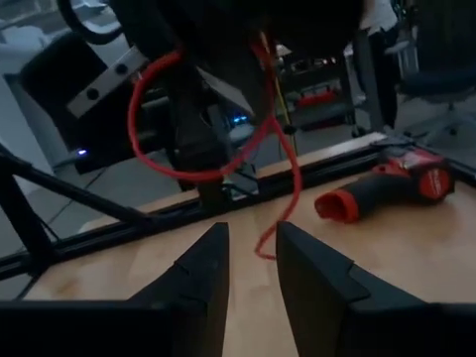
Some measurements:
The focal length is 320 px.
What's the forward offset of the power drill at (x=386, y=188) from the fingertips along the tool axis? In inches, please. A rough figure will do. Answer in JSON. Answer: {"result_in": 12}
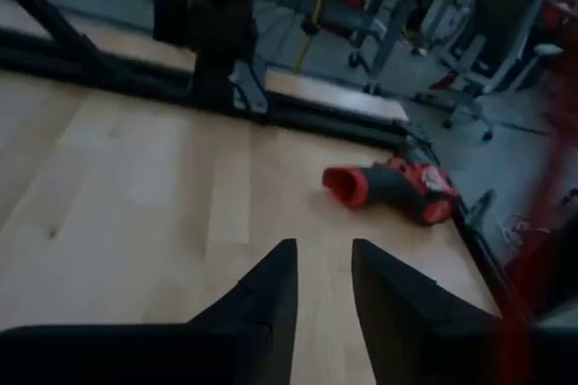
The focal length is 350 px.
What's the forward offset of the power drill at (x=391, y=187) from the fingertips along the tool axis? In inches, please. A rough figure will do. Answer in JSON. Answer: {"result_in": 13}
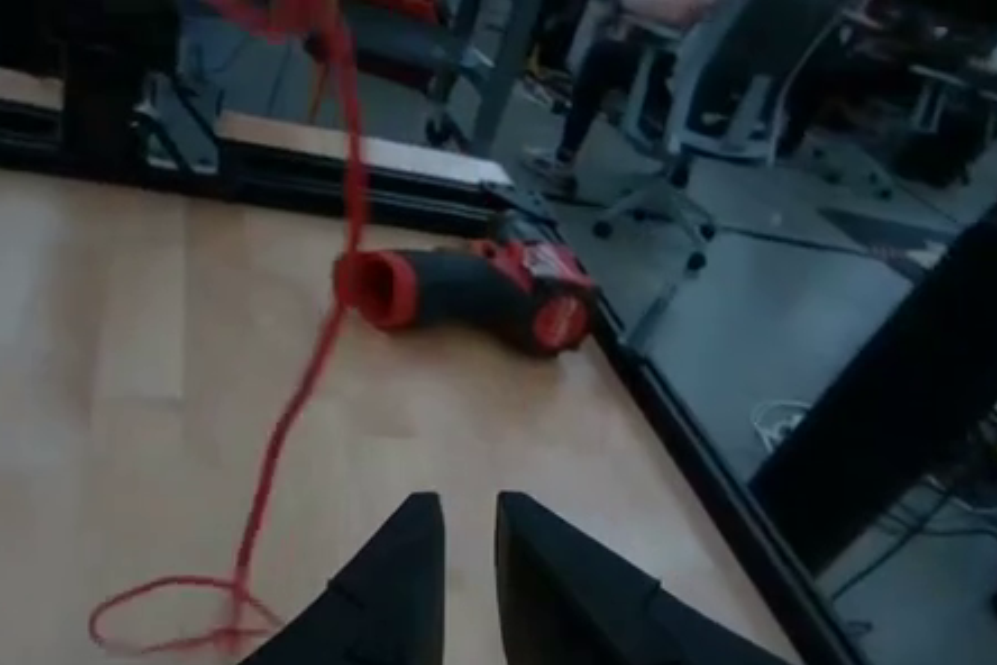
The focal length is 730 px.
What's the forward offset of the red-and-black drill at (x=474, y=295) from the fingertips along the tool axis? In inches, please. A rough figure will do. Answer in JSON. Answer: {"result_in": 15}
